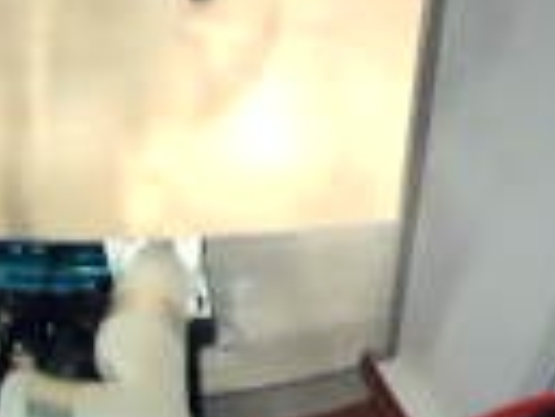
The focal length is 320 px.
Query: Find the depth of the surface at (548,178).
Result: 573 millimetres.
Query: Camera-to-surface at (462,96) range?
Result: 832 millimetres.
Query: Is the surface at (135,83) in excess of 200 millimetres from the lens? Reply YES or NO.
Result: YES.
Query: Check: the surface at (539,281) nearer than 300 millimetres to camera? Reply YES or NO.
Result: NO.
